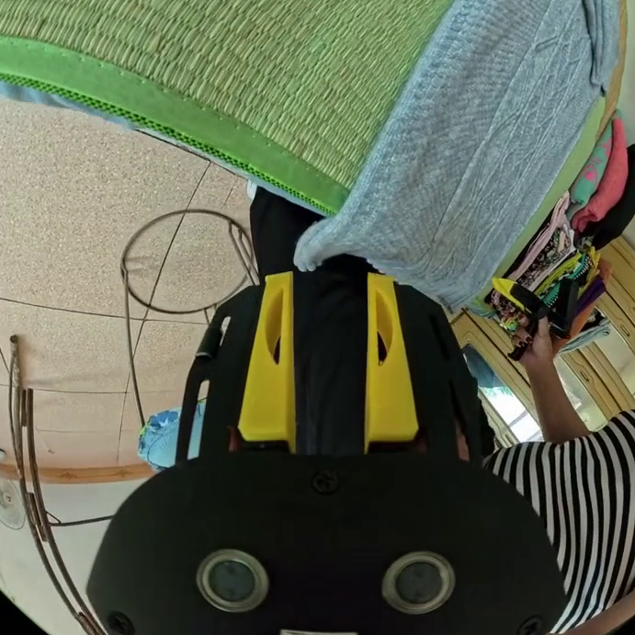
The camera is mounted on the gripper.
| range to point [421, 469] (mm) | 51 |
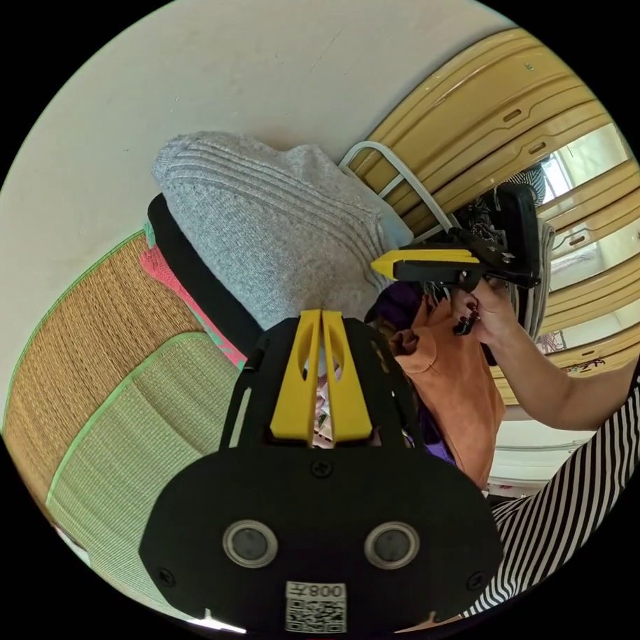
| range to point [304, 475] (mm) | 46 |
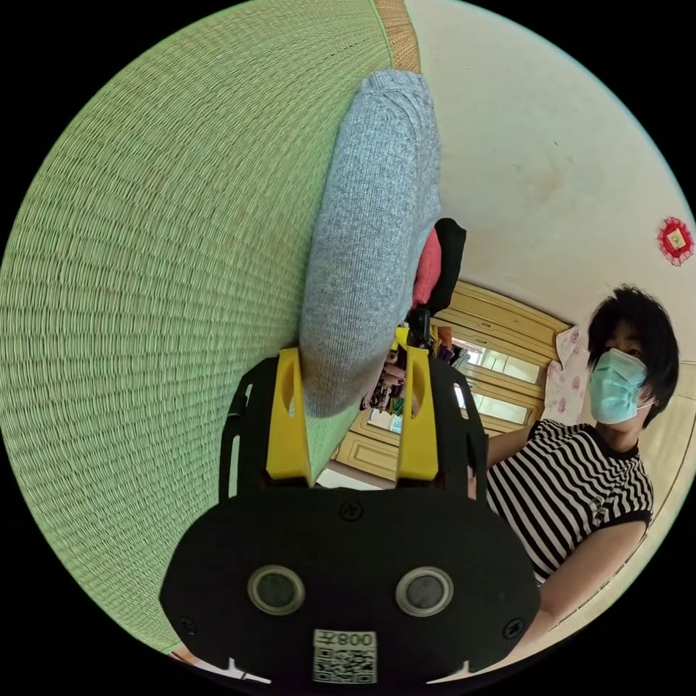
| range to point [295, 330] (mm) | 155 |
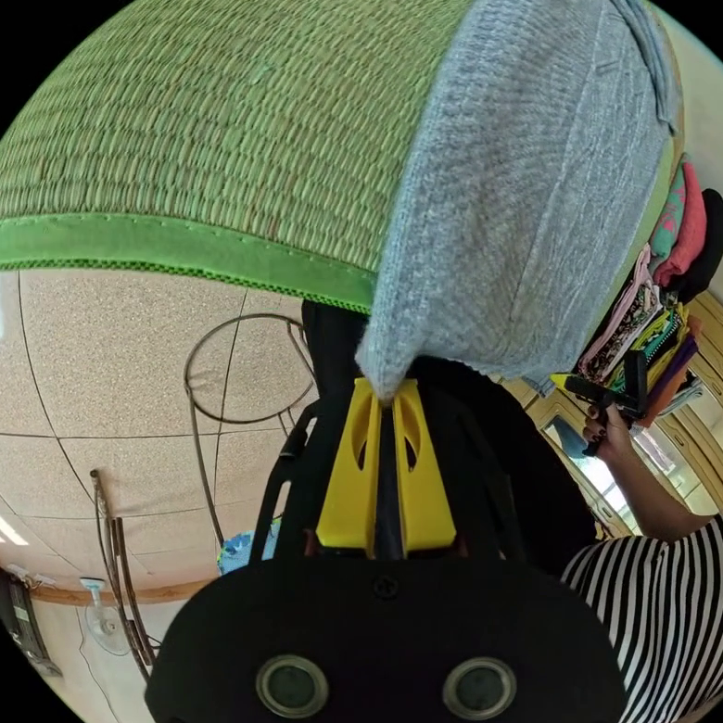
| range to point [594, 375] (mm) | 436 |
